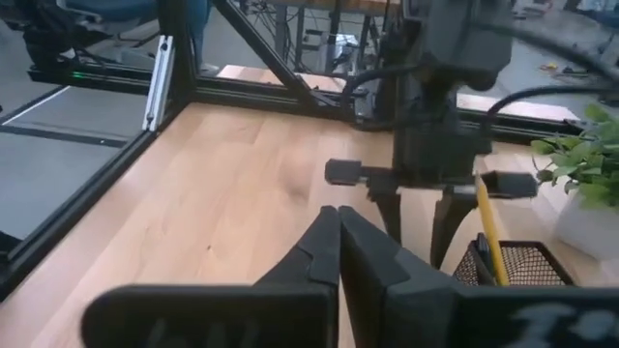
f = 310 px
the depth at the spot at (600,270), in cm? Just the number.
32.8

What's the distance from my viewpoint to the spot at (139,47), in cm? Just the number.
272.9

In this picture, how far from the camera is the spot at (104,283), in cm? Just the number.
26.9

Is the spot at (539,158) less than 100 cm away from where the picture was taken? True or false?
True

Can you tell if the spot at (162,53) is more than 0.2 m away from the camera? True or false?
True

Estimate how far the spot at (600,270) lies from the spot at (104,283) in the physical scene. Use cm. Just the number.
48.7

